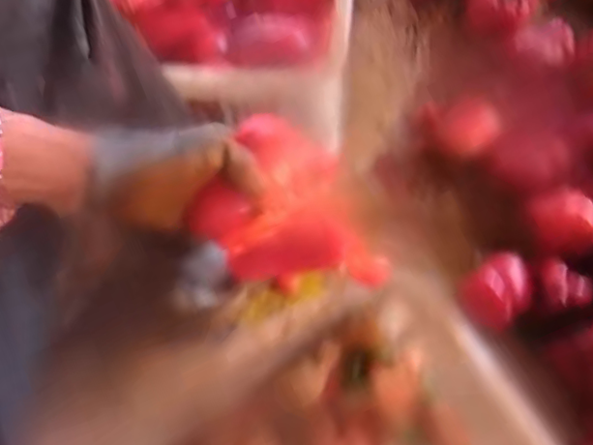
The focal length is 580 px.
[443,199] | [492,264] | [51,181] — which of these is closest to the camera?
[51,181]

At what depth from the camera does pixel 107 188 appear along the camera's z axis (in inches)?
14.17

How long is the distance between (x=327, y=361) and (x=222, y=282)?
0.167 metres

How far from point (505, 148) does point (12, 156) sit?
58.4 cm

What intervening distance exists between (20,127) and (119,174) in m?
0.063

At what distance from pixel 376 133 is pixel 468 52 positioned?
194mm

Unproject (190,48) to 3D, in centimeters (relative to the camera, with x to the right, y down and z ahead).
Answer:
(-11.3, -18.5, 60.3)

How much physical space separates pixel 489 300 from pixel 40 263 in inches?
19.53

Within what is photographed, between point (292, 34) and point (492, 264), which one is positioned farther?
point (492, 264)

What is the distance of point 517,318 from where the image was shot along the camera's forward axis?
0.719m

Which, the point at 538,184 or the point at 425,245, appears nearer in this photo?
the point at 538,184

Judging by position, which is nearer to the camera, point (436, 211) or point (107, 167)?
point (107, 167)

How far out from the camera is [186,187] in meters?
0.368

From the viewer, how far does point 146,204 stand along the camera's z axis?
14.63 inches

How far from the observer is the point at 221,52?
0.597m

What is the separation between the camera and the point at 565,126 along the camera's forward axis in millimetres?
712

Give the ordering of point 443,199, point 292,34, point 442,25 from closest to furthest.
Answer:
point 292,34
point 443,199
point 442,25

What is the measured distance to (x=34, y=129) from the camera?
1.110ft

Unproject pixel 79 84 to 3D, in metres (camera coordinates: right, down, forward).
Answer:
(-0.151, -0.096, 0.394)

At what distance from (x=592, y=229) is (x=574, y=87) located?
0.194 metres

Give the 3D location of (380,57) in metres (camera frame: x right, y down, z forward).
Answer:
(0.129, -0.253, 0.879)

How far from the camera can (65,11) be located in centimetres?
37.2

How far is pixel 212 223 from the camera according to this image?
1.293 ft
